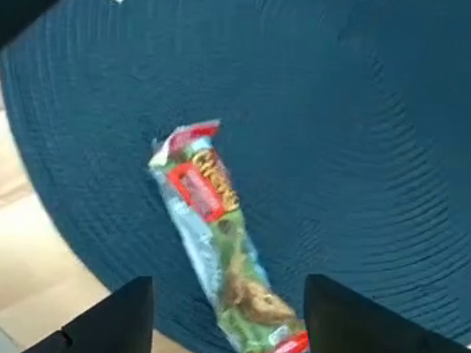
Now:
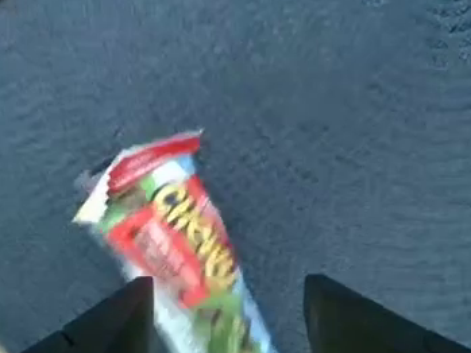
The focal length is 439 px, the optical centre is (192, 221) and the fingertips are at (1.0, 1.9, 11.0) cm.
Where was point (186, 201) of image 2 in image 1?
[211, 161]
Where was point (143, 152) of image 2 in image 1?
[187, 131]
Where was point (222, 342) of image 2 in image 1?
[230, 244]
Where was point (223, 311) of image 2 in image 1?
[233, 222]
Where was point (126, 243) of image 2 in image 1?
[177, 181]
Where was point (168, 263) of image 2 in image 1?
[201, 195]
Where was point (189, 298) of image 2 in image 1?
[213, 215]
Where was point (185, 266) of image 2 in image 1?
[211, 197]
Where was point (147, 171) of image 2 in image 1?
[189, 143]
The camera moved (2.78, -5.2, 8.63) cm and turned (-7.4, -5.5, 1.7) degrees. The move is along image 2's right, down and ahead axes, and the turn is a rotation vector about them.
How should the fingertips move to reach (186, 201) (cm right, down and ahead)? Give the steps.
Same point in image 1: (211, 161)
Lens distortion: small
With the camera's turn undone = (211, 161) rotated by (7.4, 5.5, -1.7) degrees = (252, 100)
Parallax in y = 100 − 201 = -101 px
Pixels from centre = 100 − 221 = -121 px
Depth = (focal length × move down − pixels from centre × move ahead) / parallax = (439 × (-5.2) − (-121) × 8.63) / (-101) = (-2282.8 − (-1044.23)) / (-101) = -1238.57 / (-101) = 12.3 cm
Right of the camera = (x − centre x) × depth / focal length = (186 − 192) × 12.3 / 439 = -0.2 cm
Down from the camera = (y − centre y) × depth / focal length = (201 − 221) × 12.3 / 439 = -0.6 cm
From the fingertips = (right, down, depth) − fingertips = (-0.2, -0.6, 12.3) − (1.0, 1.9, 11.0) = (-1.2, -2.5, 1.3) cm
Between the fingers? no
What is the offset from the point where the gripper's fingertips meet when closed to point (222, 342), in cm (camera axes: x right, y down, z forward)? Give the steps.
Same point in image 1: (230, 244)
Lens distortion: small
With the camera's turn undone = (230, 244) rotated by (7.4, 5.5, -1.7) degrees = (273, 185)
Parallax in y = 185 − 342 = -157 px
Pixels from centre = 185 − 221 = -36 px
Depth = (focal length × move down − pixels from centre × move ahead) / parallax = (439 × (-5.2) − (-36) × 8.63) / (-157) = (-2282.8 − (-310.68)) / (-157) = -1972.12 / (-157) = 12.6 cm
Right of the camera = (x − centre x) × depth / focal length = (222 − 192) × 12.6 / 439 = 0.9 cm
Down from the camera = (y − centre y) × depth / focal length = (342 − 221) × 12.6 / 439 = 3.5 cm
From the fingertips = (right, down, depth) − fingertips = (0.9, 3.5, 12.6) − (1.0, 1.9, 11.0) = (-0.1, 1.6, 1.6) cm
Between the fingers? no
